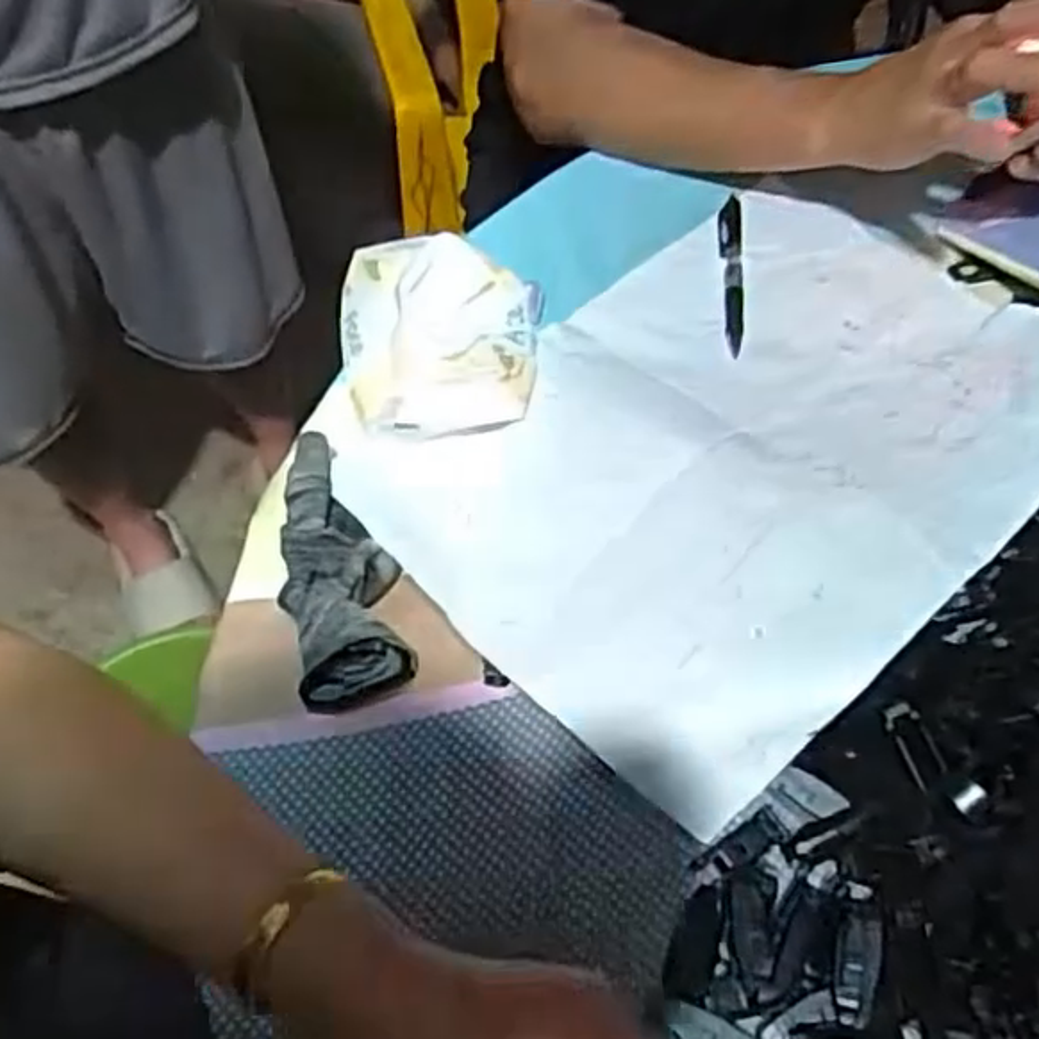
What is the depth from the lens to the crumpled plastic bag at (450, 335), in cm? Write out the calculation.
Opposite edges: (439, 233), (437, 437)
Physical size across the line of sight ≈ 12.4 cm
Size in pixels = √((439 − 437)² + (437 − 233)²) = 204 px
Focal length ≈ 1040 px
Distance from the camera = focal length × physical size / size in pixels = 1040 × 12.4 / 204 = 63.2 cm
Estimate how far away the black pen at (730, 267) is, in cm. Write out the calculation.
Opposite edges: (731, 195), (734, 358)
Physical size across the line of sight ≈ 10.7 cm
Size in pixels = √((734 − 731)² + (358 − 195)²) = 163 px
Distance from the camera = focal length × physical size / size in pixels = 1040 × 10.7 / 163 = 68.3 cm
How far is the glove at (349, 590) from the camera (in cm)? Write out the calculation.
Opposite edges: (301, 433), (366, 704)
Physical size across the line of sight ≈ 14.7 cm
Size in pixels = √((366 − 301)² + (704 − 433)²) = 279 px
Distance from the camera = focal length × physical size / size in pixels = 1040 × 14.7 / 279 = 54.8 cm
